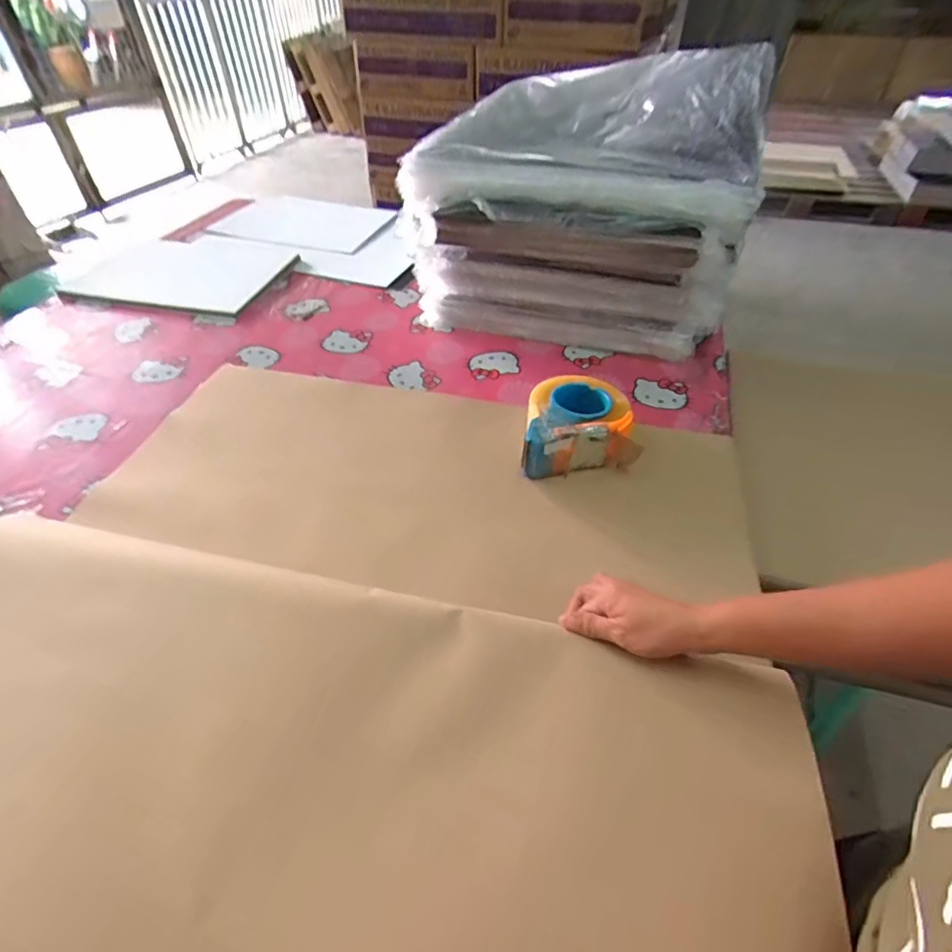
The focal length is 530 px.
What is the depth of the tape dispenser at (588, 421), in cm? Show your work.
Edges: (522, 447), (640, 447)
True span: about 15.5 cm
Span in pixels = 640 - 522 = 118 px
Depth = focal length * true span / span in pixels = 530 * 15.5 / 118 = 69.6 cm
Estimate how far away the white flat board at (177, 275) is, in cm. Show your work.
Edges: (58, 292), (297, 254)
True span: about 48.4 cm
Span in pixels = sqrt((297 - 58)^2 + (292 - 254)^2) = 242 px
Depth = focal length * true span / span in pixels = 530 * 48.4 / 242 = 106.0 cm
